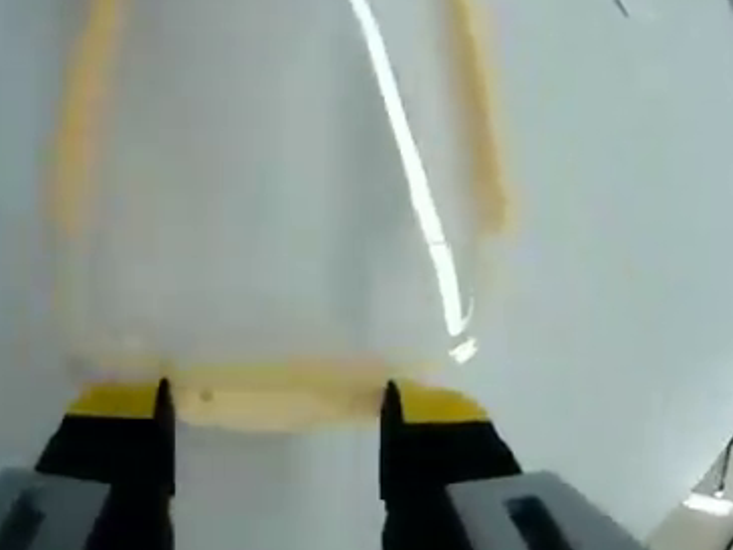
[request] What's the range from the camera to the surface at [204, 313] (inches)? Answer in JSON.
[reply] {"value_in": 6.4}
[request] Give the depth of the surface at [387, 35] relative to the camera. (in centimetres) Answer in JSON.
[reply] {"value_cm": 20.1}
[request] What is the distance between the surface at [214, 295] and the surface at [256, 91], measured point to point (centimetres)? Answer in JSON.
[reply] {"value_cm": 9.1}
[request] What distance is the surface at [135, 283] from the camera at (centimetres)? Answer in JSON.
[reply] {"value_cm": 15.5}
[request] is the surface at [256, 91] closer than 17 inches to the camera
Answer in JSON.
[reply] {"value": true}
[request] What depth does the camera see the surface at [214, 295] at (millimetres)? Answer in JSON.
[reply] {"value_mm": 163}
